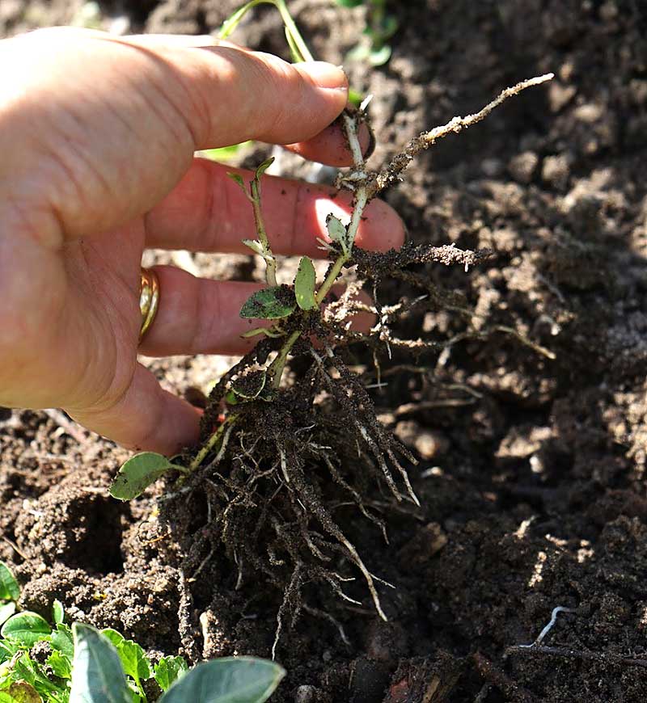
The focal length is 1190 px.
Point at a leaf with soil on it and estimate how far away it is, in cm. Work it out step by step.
Location: (140, 474)
Edge pixels: (110, 492), (167, 459)
Apparent span = √((167 − 110)² + (492 − 459)²) = 66 px
Real span ≈ 1.6 cm
Distance from the camera = focal length × real span ÷ apparent span = 1190 × 1.6 ÷ 66 = 28.8 cm
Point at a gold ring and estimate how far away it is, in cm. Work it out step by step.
Location: (148, 299)
Edge pixels: (140, 341), (150, 268)
Apparent span = √((150 − 140)² + (341 − 268)²) = 74 px
Real span ≈ 1.9 cm
Distance from the camera = focal length × real span ÷ apparent span = 1190 × 1.9 ÷ 74 = 30.6 cm
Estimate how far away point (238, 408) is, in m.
0.299
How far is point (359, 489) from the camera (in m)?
0.316
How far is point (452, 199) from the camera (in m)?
0.369
